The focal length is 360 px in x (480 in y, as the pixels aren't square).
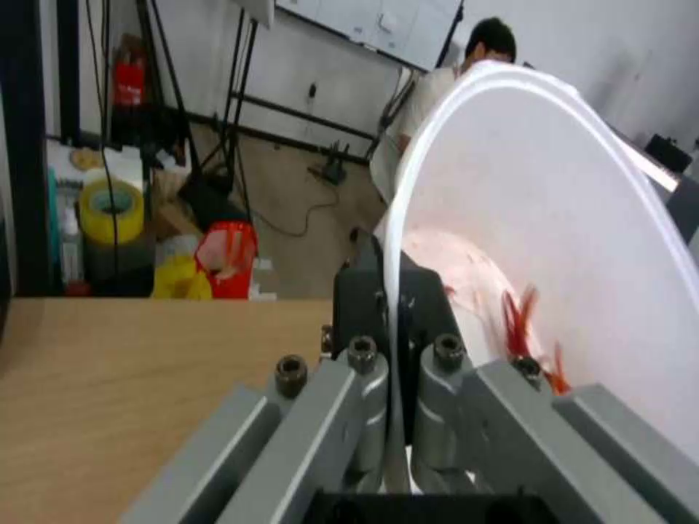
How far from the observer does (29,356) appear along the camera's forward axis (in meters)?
0.454

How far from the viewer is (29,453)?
15.56 inches

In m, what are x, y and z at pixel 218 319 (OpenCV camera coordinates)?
(-0.233, 0.075, 0.623)

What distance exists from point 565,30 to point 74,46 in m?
3.736

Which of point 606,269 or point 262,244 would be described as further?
point 262,244

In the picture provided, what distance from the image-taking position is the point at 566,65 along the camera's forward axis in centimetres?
342.5

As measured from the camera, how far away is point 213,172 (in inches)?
85.06

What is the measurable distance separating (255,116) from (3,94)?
2.486 metres

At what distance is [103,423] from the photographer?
1.459 ft

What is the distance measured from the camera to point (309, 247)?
2.360 m

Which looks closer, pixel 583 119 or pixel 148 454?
pixel 583 119

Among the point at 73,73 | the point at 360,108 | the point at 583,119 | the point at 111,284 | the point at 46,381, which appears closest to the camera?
the point at 583,119

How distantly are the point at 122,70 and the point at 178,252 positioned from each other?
1.063 metres

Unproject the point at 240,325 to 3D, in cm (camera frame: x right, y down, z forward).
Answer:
(-19.7, 8.5, 63.6)

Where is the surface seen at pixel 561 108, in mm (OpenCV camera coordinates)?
(115, -63, 191)

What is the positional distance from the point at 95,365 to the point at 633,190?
60.1 centimetres

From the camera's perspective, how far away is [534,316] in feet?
0.772

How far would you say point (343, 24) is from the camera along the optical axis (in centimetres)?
254.2

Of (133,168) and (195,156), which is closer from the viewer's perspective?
(133,168)

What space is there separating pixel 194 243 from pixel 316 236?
40.01 inches

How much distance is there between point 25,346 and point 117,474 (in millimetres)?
188

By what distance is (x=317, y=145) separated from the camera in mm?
3169

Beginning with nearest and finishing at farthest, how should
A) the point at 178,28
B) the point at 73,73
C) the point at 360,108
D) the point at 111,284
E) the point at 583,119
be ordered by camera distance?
the point at 583,119, the point at 111,284, the point at 73,73, the point at 178,28, the point at 360,108
